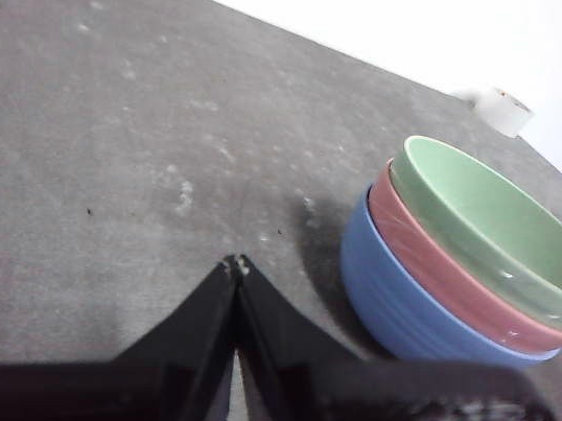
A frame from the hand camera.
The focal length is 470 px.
I need the distance between the fingertips and the blue bowl at x=410, y=323. Give it in centimetres. A rough figure will do.
17
Is the green bowl at x=497, y=232 left or right of the robot hand?
right
For alignment with the red bowl at x=432, y=267, what lateral step should the arm take, in centimetres? A rough figure will do.
10 to the right
how much further forward from the jaw tips to the red bowl at x=432, y=267
Give it in centimetres. A rough figure will do.
10
How much farther forward along the gripper's pointing direction is the green bowl at x=497, y=232 than the fingertips, in centimetres? A rough figure will do.
20
